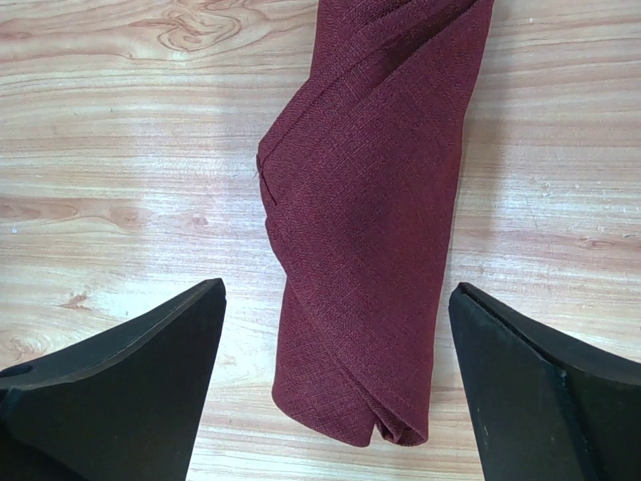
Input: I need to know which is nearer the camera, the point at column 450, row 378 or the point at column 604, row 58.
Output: The point at column 604, row 58 is in front.
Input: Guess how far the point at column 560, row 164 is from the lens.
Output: Its depth is about 20 centimetres.
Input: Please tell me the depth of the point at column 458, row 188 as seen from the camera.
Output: Estimated at 21 centimetres.
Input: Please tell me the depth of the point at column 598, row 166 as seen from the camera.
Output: Roughly 19 centimetres from the viewpoint.
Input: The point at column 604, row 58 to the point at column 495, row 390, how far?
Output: It comes to 16 centimetres.
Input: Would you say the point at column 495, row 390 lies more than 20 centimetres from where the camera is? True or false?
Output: false
